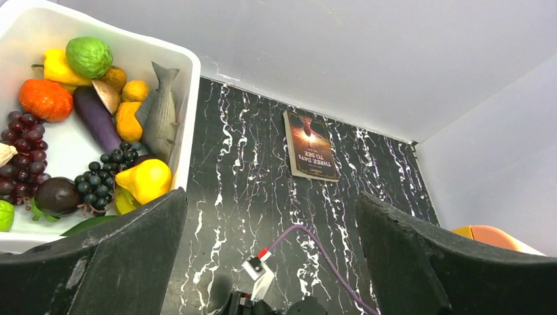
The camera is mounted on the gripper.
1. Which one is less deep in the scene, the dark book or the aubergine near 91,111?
The aubergine.
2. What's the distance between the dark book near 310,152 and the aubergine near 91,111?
518 mm.
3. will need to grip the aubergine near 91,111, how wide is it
47 mm.
